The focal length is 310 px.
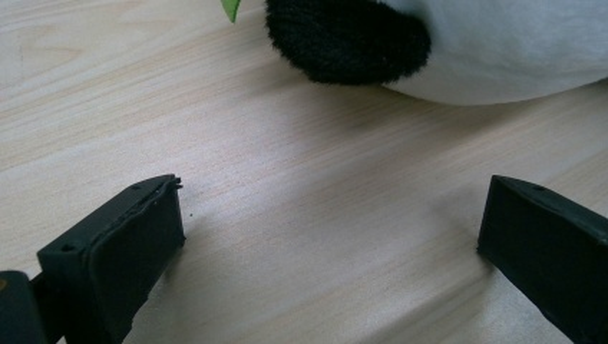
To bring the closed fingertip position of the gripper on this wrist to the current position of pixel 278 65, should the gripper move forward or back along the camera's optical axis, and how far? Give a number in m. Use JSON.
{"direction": "forward", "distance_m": 0.019}

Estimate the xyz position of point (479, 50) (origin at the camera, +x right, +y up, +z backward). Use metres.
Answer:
(0.041, 0.028, -0.071)

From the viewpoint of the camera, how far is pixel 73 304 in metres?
0.06

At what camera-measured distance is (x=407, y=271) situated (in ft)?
0.31

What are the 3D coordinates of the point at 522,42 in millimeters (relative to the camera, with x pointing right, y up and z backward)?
(47, 28, -66)

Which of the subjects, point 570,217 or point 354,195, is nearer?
point 570,217

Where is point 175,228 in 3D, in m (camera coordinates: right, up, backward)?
(-0.034, -0.015, -0.083)

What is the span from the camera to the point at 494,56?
2.79 inches

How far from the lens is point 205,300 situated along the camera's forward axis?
0.09 meters

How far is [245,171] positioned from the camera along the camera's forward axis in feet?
0.36

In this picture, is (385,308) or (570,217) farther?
(385,308)

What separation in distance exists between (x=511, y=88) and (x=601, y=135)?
0.232ft

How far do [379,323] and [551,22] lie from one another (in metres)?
0.08

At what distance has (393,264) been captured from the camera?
0.315 feet

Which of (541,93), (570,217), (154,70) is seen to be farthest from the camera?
(154,70)

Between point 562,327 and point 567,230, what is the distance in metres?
0.02

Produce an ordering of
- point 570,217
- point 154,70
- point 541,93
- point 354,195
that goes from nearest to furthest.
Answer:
point 570,217
point 541,93
point 354,195
point 154,70

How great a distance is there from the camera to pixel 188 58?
0.435 ft

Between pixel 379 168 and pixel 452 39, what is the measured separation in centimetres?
5.0

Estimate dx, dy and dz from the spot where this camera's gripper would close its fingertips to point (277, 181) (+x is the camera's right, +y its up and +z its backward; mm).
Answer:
(-19, 3, 5)

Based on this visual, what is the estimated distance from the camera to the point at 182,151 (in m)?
0.11

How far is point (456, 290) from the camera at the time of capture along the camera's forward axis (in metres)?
0.09

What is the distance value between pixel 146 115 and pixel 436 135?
0.364 ft

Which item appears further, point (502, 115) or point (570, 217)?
point (502, 115)

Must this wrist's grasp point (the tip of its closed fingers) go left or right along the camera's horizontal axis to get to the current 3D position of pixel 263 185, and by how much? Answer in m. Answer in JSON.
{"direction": "left", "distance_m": 0.024}

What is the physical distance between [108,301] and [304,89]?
0.10 meters

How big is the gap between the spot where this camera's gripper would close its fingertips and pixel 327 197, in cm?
0.8
